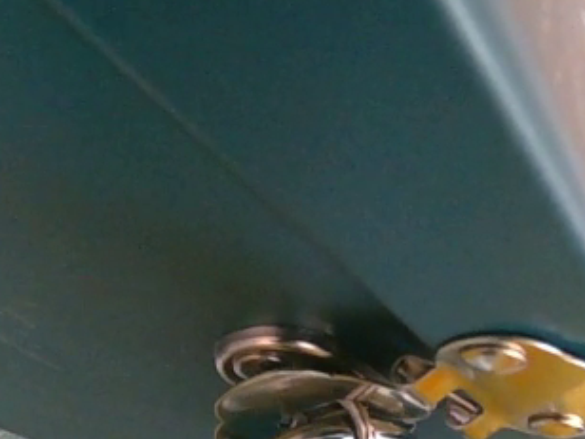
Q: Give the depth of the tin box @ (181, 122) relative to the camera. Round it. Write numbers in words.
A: two inches
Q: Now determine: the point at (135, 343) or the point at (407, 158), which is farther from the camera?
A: the point at (135, 343)
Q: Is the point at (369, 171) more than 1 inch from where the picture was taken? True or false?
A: true
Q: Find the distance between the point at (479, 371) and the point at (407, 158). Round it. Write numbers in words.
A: one inch
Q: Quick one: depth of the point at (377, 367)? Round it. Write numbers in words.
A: three inches
